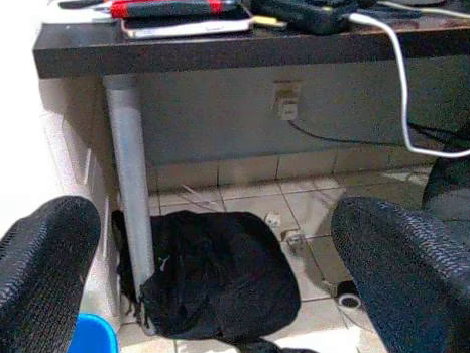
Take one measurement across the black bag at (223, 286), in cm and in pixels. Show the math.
Actual size ≈ 38.6 cm
Edges: (120, 283), (298, 289)
Size in the image = √((298 − 120)² + (289 − 283)²) = 178 px
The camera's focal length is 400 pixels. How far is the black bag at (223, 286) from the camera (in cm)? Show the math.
Distance = focal length × actual size / size in the image = 400 × 38.6 / 178 = 86.7 cm
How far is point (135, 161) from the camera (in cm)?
59.2
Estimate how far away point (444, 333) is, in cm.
6.5
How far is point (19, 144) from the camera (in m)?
0.513
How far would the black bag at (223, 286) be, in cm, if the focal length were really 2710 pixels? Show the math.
Distance = focal length × actual size / size in the image = 2710 × 38.6 / 178 = 587.7 cm
